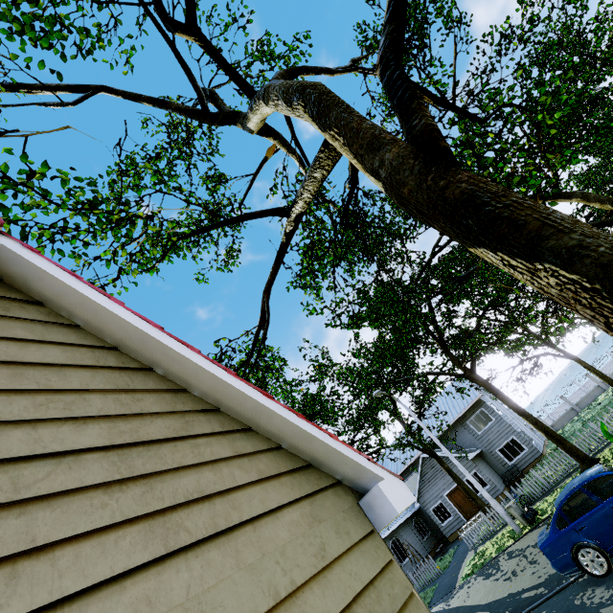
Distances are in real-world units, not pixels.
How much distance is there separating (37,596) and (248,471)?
4.66ft

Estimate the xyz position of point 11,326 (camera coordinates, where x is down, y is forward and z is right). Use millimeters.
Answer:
(150, 2346, -2261)

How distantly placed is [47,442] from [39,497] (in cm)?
33

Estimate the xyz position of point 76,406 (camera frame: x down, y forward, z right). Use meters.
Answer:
(0.70, 2.14, -1.61)

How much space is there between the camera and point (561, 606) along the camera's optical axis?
7270 mm

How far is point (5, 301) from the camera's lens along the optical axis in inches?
98.5

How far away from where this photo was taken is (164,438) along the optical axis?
235 cm

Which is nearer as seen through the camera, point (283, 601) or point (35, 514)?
point (35, 514)

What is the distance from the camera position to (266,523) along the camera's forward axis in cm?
231

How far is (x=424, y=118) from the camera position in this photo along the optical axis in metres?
2.39

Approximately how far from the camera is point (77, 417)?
2090 mm

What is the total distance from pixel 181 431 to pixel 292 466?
1115mm

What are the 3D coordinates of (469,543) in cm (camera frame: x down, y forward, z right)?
(1528, 1975, 1052)

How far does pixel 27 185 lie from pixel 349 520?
15.1ft

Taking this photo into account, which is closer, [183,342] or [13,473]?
[13,473]

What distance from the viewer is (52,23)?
3668 mm

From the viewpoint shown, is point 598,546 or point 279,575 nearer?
point 279,575

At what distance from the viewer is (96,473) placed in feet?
6.17

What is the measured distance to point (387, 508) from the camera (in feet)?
9.59

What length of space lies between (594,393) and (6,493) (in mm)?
44340

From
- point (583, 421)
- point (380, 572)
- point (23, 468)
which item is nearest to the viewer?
point (23, 468)

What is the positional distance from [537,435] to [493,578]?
24481 millimetres

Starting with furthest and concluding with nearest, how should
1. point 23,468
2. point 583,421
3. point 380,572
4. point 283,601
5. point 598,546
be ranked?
point 583,421 > point 598,546 > point 380,572 > point 283,601 > point 23,468
